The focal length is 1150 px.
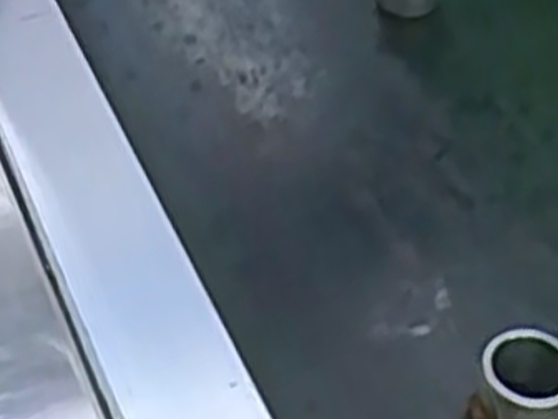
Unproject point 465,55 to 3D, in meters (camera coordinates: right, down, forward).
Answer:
(0.068, -0.056, 0.415)

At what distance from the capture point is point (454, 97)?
1.318 feet

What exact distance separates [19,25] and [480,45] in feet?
0.558

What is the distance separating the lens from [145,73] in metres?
0.405

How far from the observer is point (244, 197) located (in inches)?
14.26

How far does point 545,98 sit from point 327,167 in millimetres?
86

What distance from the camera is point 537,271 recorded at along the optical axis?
35.4 cm

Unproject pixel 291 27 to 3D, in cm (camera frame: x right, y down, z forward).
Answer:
(0.5, -6.8, 43.0)

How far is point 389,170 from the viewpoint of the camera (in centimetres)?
37.6

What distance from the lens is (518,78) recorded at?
0.406 meters

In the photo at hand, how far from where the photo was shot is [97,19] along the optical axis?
425mm

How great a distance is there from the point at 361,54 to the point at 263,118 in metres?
0.053

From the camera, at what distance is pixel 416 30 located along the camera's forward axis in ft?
1.413

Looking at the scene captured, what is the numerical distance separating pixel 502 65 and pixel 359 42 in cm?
5.4

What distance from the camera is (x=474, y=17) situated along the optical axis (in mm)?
429

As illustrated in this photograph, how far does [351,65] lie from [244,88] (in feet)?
0.137

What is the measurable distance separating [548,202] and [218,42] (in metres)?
0.133

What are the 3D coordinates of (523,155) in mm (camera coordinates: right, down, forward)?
(82, -18, 385)
